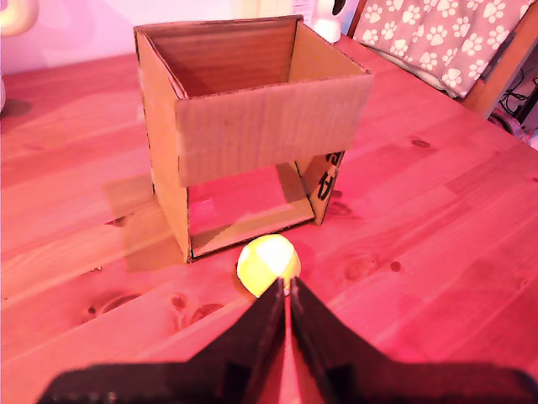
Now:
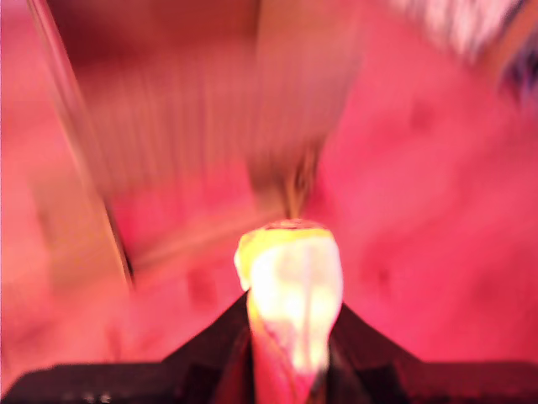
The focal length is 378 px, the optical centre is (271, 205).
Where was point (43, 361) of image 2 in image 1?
[132, 322]
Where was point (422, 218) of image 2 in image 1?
[425, 222]
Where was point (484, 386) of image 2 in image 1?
on the gripper
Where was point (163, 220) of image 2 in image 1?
[218, 221]
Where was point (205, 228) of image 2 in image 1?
[251, 226]
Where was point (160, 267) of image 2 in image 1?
[217, 256]
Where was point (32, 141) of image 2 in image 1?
[111, 166]
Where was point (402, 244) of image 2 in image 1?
[410, 241]
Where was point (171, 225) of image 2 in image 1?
[224, 224]
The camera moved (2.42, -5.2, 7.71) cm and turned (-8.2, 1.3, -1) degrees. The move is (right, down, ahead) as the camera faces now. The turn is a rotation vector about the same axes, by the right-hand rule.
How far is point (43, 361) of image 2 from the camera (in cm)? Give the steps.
Match in image 1: (132, 322)
Lens distortion: small
Without the rotation = (132, 322) rotated by (8.2, -1.3, 1) degrees = (125, 263)
Disparity in y = 263 - 361 = -98 px
Pixels from centre = 263 - 205 = 58 px
Depth = (focal length * move down - pixels from centre * move ahead) / disparity = (378 * (-5.2) - 58 * 7.71) / (-98) = (-1965.6 - 447.18) / (-98) = -2412.78 / (-98) = 24.6 cm
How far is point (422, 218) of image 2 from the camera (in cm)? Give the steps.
Match in image 1: (425, 222)
Lens distortion: small
Without the rotation = (425, 222) rotated by (8.2, -1.3, 1) degrees = (416, 170)
Disparity in y = 170 - 218 = -48 px
Pixels from centre = 170 - 205 = -35 px
Depth = (focal length * move down - pixels from centre * move ahead) / disparity = (378 * (-5.2) - (-35) * 7.71) / (-48) = (-1965.6 - (-269.85)) / (-48) = -1695.75 / (-48) = 35.3 cm
